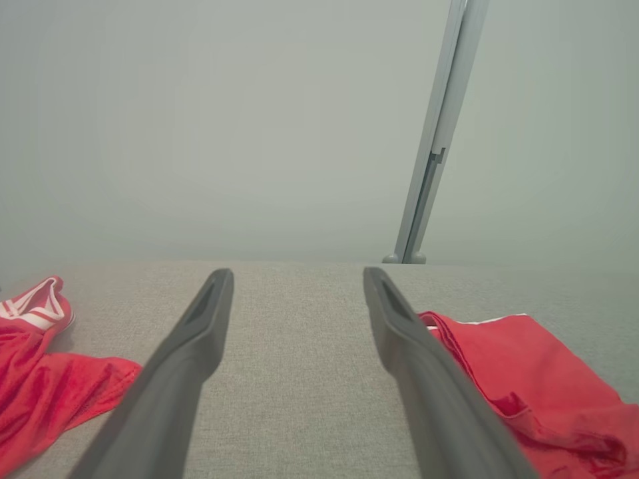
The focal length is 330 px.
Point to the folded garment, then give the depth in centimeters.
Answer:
(537, 386), 23.3 centimeters

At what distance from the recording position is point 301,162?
0.692 m

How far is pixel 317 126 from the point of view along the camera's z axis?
2.188 feet

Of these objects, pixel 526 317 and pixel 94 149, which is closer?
pixel 526 317

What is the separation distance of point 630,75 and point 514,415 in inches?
34.67

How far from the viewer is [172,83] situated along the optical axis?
1.926 ft

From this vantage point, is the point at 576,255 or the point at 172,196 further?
the point at 576,255

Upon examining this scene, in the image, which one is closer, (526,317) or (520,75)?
(526,317)

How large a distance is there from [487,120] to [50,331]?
2.696ft

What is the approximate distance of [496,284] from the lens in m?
0.481

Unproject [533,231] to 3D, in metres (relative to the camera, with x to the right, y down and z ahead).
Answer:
(0.551, -0.021, 0.854)

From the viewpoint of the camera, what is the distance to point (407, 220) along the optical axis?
797 millimetres

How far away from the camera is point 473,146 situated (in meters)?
0.743

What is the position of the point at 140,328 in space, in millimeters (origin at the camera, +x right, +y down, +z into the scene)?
(-183, 91, 318)

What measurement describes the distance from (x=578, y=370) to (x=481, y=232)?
2.023 ft

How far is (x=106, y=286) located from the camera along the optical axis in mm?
388

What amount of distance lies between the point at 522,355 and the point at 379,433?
0.133 metres

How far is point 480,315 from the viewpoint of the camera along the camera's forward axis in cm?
39.5
